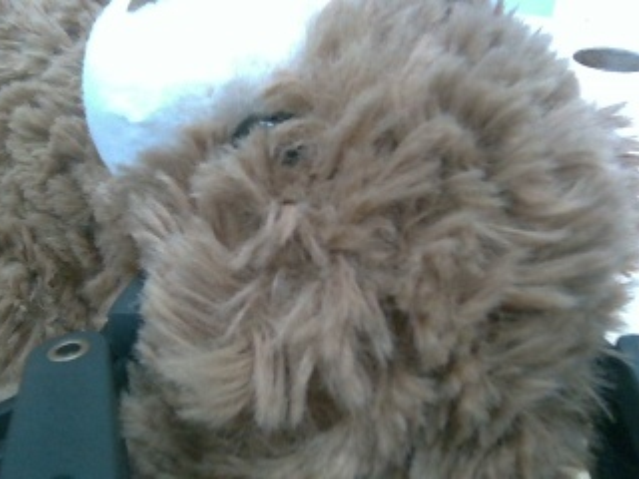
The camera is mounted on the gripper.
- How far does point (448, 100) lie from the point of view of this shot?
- Looks like 0.070 metres.
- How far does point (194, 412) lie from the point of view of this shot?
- Looks like 0.064 metres.
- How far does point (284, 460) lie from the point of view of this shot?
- Looks like 0.062 metres.
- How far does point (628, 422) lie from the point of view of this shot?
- Looks like 0.064 metres.
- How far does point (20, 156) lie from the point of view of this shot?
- Looks like 0.106 metres.
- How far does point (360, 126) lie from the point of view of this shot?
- Looks like 0.069 metres.
